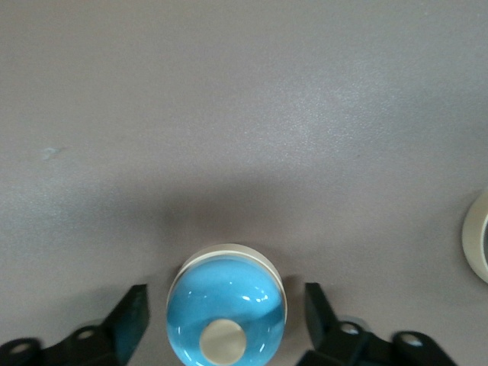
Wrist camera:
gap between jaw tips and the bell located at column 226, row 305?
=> 0.042 meters
